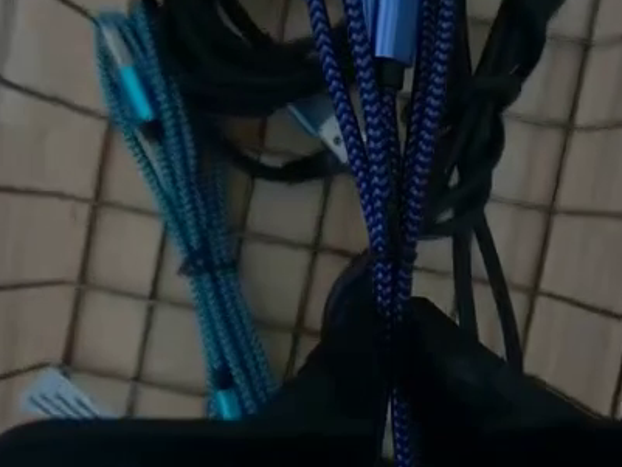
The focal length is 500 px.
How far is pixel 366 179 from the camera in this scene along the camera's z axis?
99mm

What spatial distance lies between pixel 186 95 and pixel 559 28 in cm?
12.2

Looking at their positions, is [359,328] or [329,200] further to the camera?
[329,200]

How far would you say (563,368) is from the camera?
0.165 metres

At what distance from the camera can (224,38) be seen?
0.136 m

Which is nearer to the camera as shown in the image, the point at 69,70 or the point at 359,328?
the point at 359,328

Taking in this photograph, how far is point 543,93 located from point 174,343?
150 mm

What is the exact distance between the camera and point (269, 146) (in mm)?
167

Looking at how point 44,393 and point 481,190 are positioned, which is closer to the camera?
point 481,190

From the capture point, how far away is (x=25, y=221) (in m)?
0.175

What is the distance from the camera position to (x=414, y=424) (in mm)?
87

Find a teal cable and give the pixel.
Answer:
[177, 188]

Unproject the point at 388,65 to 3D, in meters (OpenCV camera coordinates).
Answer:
(0.015, -0.032, 0.095)

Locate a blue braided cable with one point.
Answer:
(390,143)

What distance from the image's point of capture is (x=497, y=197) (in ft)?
0.540

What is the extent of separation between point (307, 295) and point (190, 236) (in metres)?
0.044

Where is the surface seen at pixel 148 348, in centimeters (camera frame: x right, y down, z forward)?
(-5.5, 3.9, 17.4)

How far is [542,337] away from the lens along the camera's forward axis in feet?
0.541
